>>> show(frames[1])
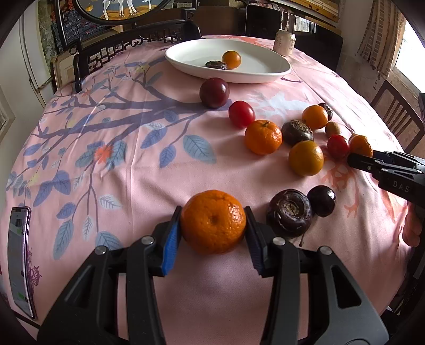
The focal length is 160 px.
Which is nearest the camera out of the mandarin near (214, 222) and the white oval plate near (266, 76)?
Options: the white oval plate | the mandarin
the mandarin

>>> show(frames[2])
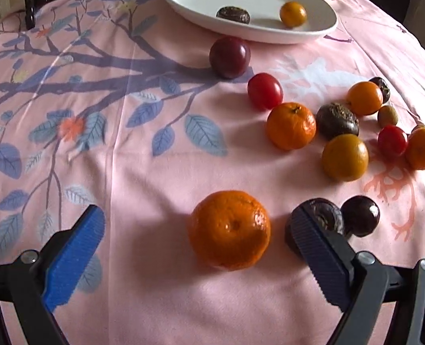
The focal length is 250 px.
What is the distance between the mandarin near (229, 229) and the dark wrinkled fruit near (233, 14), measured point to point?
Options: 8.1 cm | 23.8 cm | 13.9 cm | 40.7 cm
23.8 cm

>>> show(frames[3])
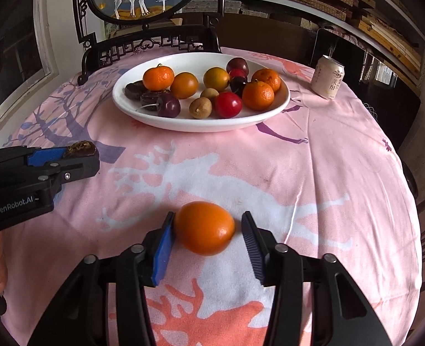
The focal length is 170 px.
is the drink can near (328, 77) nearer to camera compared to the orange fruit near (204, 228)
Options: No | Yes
No

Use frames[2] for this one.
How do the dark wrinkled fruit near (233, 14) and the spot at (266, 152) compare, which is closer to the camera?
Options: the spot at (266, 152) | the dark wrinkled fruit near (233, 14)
the spot at (266, 152)

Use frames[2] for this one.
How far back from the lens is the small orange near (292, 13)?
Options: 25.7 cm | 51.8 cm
25.7 cm

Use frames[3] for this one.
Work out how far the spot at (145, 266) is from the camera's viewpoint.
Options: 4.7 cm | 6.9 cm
6.9 cm

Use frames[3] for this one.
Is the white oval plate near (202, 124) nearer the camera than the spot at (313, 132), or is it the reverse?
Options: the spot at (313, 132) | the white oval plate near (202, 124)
the white oval plate near (202, 124)

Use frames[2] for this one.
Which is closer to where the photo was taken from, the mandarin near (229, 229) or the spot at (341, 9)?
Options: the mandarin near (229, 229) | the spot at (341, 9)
the mandarin near (229, 229)

